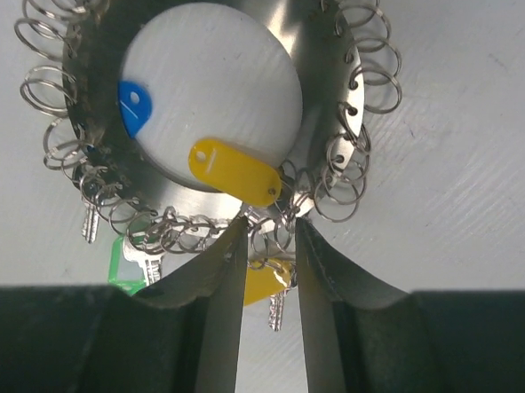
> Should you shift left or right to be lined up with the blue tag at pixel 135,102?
left
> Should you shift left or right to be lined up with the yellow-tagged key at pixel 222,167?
left
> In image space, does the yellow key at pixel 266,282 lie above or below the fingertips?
below
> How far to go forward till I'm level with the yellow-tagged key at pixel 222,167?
3.2cm
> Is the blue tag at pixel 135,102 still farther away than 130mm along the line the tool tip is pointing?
no
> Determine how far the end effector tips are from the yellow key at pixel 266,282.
5.7cm
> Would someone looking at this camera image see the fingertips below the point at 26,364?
no
